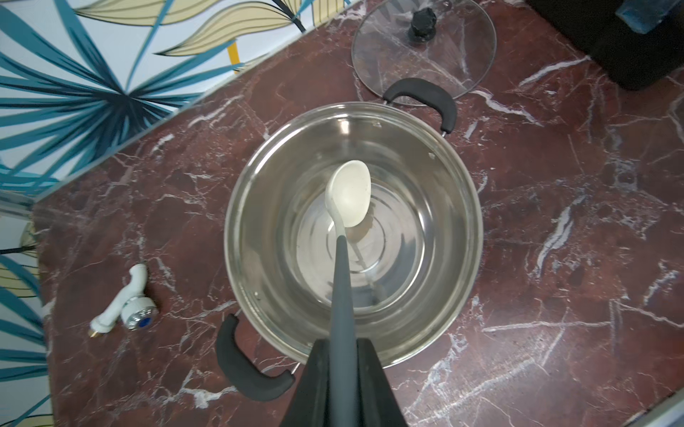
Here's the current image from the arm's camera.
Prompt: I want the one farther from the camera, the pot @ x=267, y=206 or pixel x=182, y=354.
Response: pixel x=182, y=354

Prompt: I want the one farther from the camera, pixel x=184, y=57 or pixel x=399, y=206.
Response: pixel x=184, y=57

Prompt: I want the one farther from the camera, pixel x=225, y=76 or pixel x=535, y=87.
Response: pixel x=225, y=76

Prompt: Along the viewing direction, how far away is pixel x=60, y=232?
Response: 439 millimeters

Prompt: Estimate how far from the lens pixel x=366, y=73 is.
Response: 431 millimeters

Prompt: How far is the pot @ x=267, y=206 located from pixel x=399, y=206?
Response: 187 millimeters

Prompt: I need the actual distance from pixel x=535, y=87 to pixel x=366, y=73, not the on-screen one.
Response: 272 millimeters

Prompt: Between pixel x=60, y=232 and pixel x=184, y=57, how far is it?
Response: 378 millimeters

